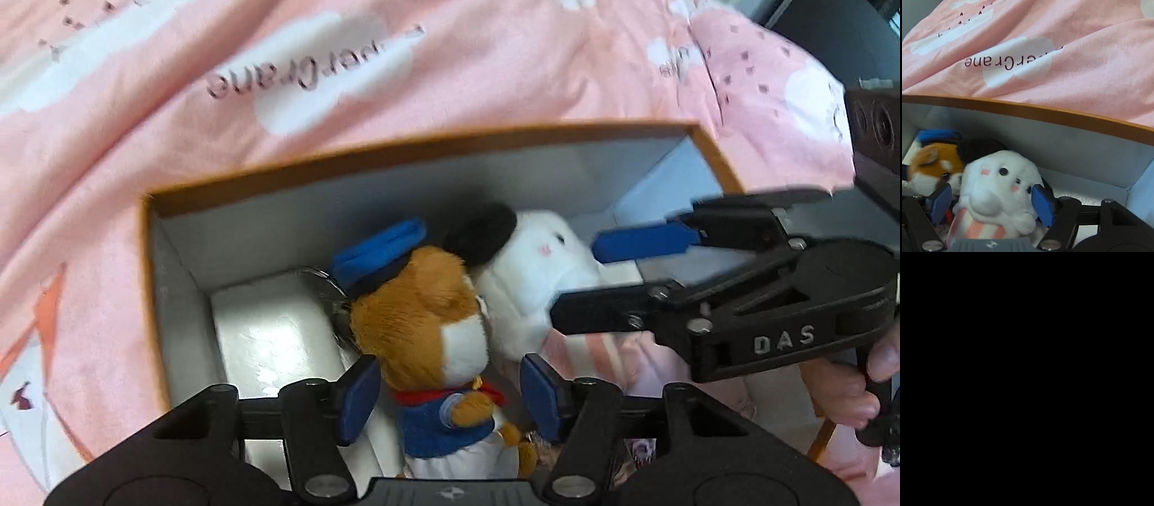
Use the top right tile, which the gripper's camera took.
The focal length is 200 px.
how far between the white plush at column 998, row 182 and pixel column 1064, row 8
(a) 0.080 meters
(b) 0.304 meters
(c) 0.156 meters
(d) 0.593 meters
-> b
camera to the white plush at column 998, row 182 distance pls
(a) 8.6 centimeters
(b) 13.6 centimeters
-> b
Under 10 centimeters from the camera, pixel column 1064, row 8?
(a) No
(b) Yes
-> a
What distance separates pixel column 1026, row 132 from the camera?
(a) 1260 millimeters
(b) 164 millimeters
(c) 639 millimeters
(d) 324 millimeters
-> b
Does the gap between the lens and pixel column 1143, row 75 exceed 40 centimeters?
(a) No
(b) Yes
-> a
